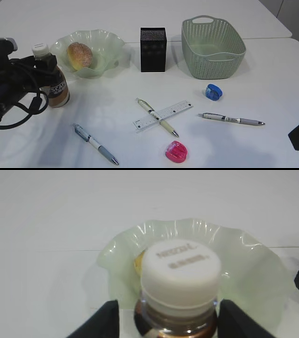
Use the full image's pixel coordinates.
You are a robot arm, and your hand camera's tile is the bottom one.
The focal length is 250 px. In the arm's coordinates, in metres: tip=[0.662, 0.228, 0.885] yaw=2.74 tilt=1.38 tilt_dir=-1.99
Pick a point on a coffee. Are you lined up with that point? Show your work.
Coffee: at (180, 275)
Going straight down, the gripper lands at: (169, 318)
Gap right in the image ≈ -0.001 m
Gap up in the image ≈ -0.012 m, ignoring height (the point only appears above the landing spot because of the viewpoint)
Image right, in the arm's axes = (cos(yaw), sin(yaw)) = (cos(2.74), sin(2.74)) = (-0.920, 0.391)
Image up, in the arm's axes = (-sin(yaw), cos(yaw)) = (-0.391, -0.920)
Move = gap right × image right + gap up × image up = -0.001 × (-0.920, 0.391) + (-0.012) × (-0.391, -0.920) = (0.006, 0.011) m
New position = tip + move = (0.662, 0.228) + (0.006, 0.011) = (0.668, 0.239) m
Length of the move = √(0.006² + 0.011²) = 0.013 m
Lined up (within 0.02 m)? 0.013 < 0.02, so yes
